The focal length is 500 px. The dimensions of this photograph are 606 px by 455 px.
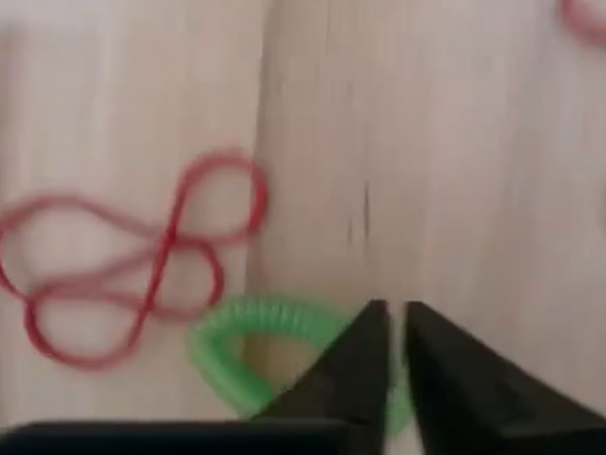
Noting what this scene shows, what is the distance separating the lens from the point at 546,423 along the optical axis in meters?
0.05

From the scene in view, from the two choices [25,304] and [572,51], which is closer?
[572,51]

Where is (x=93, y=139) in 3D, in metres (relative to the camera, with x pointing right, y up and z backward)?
(-0.058, 0.024, -0.145)

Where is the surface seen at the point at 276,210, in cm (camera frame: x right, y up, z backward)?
(-0.7, 0.4, -13.5)

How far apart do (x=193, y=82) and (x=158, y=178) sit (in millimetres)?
28

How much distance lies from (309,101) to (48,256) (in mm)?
85

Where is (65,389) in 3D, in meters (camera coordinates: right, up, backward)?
(-0.066, -0.046, -0.146)

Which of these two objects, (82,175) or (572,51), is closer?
(572,51)

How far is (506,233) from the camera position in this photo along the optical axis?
123 mm

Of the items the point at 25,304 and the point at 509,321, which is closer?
the point at 509,321

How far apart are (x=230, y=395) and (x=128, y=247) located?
5.0 cm

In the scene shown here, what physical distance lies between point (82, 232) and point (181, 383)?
5.0cm

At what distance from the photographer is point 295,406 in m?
0.06

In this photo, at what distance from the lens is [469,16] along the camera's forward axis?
0.13m

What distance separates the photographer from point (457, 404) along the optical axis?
0.216 ft

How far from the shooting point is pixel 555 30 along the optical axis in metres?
0.12

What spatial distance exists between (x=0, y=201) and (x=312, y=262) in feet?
0.30

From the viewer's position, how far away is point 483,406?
0.06 m

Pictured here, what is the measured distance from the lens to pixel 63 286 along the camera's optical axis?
146 mm

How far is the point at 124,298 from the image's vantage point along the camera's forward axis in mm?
142

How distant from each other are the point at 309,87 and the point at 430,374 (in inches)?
3.31
